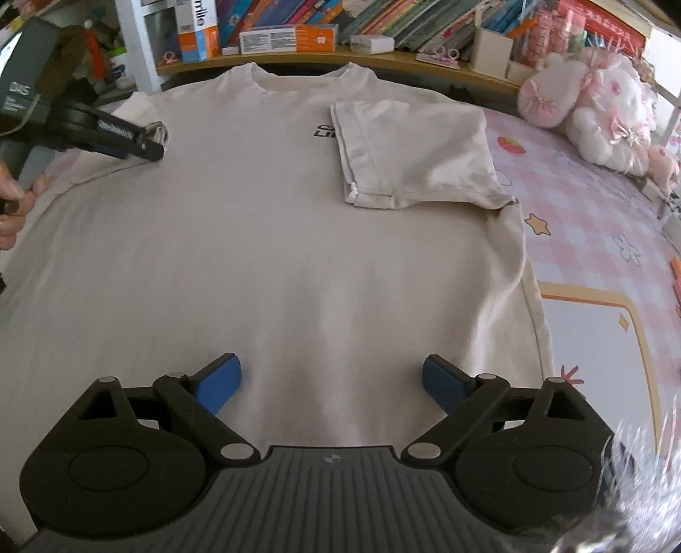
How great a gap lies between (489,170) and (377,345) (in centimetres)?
18.3

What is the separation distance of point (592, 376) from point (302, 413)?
18.1 centimetres

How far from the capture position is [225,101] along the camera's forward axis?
340mm

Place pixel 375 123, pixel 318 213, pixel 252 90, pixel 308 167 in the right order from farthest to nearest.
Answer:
pixel 252 90 > pixel 375 123 > pixel 308 167 > pixel 318 213

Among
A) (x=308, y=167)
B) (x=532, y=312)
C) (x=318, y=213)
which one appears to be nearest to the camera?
(x=532, y=312)

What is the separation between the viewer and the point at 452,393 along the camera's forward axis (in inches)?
4.14

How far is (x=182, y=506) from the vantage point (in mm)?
39

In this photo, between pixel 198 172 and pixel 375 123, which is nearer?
pixel 198 172

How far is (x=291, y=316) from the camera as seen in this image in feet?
0.545

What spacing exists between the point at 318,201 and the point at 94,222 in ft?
0.637

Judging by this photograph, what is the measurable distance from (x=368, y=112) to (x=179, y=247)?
237mm

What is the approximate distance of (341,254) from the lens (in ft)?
0.627

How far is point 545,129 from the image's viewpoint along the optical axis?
340 millimetres

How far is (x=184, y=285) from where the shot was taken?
0.178 metres

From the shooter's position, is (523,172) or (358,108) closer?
(523,172)

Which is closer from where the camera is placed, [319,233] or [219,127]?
[319,233]

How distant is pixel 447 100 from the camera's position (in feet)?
1.111

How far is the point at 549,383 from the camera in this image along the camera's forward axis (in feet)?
0.245

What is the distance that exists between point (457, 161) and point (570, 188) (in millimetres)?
159

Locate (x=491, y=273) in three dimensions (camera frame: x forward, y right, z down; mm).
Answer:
(179, 101, -7)

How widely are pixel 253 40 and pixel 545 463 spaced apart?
0.538m

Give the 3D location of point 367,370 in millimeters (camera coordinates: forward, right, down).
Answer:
(150, 19, 42)

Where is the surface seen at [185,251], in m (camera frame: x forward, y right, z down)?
(0.194, -0.094, -0.022)
